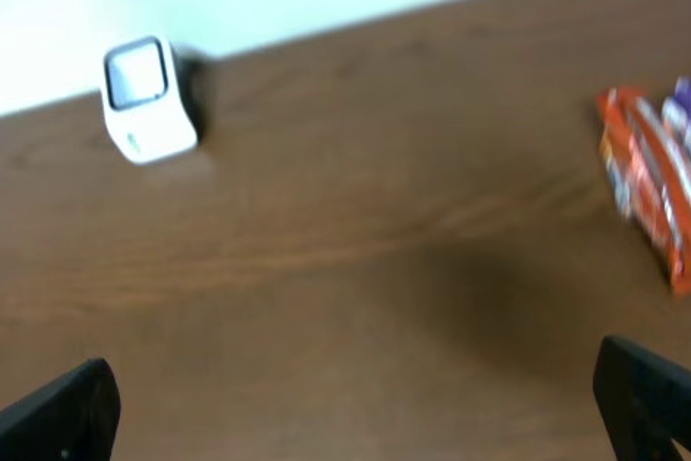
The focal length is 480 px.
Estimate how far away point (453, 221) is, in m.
0.427
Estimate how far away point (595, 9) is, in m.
0.538
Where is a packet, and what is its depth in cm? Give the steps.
Position in the image: (655, 180)
Edges: (625, 88), (689, 292)
Size in the image = sqrt((689 - 625)^2 + (292 - 88)^2) = 214 px
True size: about 17.1 cm
Depth = focal length * true size / size in the image = 480 * 17.1 / 214 = 38.4 cm
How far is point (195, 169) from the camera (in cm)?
53.5
